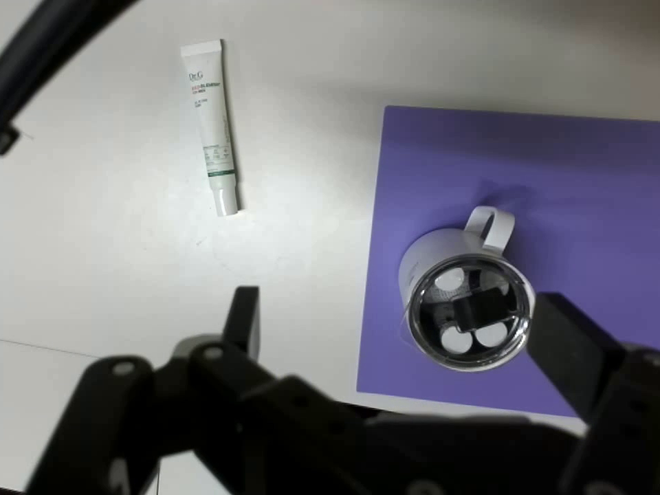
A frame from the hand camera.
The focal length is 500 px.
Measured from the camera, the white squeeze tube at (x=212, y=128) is 41.3 cm away.
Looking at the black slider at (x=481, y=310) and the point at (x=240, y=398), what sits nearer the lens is the point at (x=240, y=398).
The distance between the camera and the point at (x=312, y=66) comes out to 41.2 cm.
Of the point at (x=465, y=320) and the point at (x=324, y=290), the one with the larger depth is the point at (x=324, y=290).
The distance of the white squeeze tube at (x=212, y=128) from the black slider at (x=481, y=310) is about 25.4 cm.
